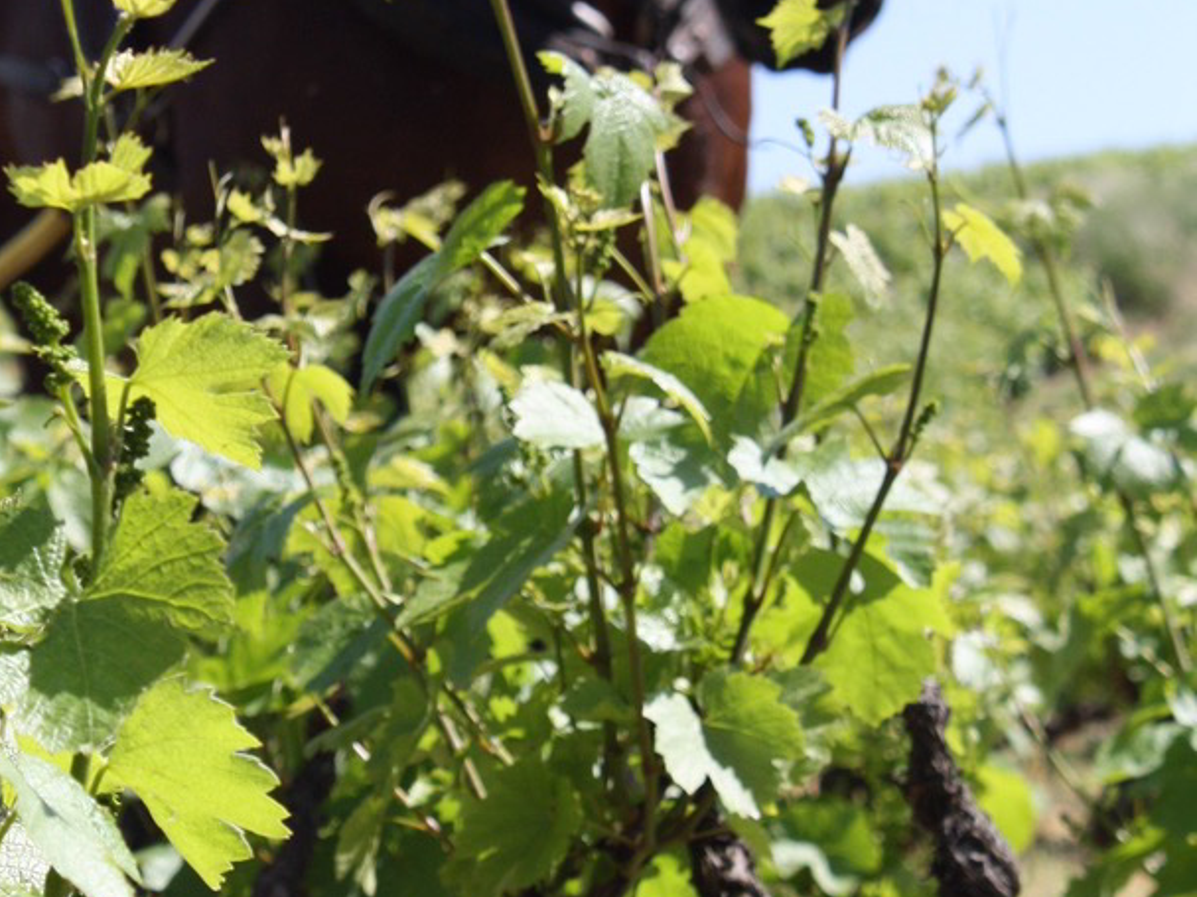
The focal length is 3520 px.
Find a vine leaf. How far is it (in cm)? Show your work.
Pixel: (127, 623)
Edge pixels: (40, 742), (200, 523)
Span in pixels = √((200 − 40)² + (742 − 523)²) = 271 px
Real span ≈ 13.5 cm
Depth = focal length × real span / span in pixels = 3520 × 13.5 / 271 = 175.4 cm
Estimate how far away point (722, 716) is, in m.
2.04
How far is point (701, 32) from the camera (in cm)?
345.9
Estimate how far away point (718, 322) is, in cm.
209.6
